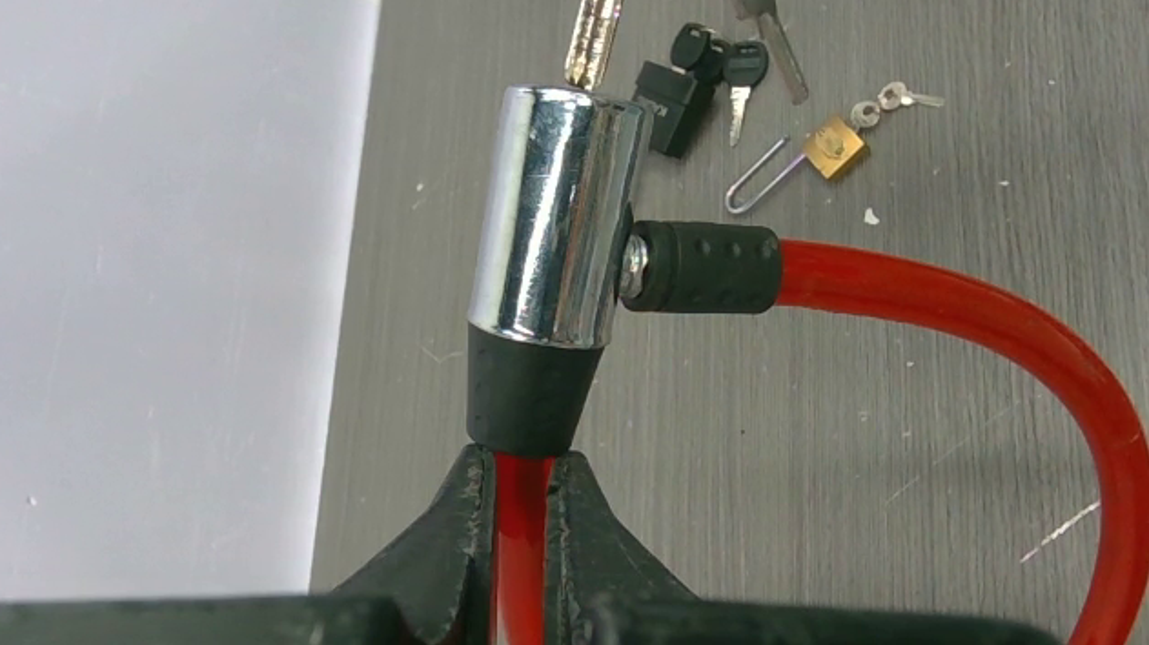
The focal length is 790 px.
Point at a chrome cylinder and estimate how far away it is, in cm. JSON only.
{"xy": [572, 133], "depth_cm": 11.8}
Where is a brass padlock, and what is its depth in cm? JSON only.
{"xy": [834, 144], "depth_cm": 42.4}
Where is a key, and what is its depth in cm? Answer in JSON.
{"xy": [738, 79], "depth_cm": 48.3}
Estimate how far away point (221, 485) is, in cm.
70.1
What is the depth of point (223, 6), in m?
0.742
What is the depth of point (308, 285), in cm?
77.9
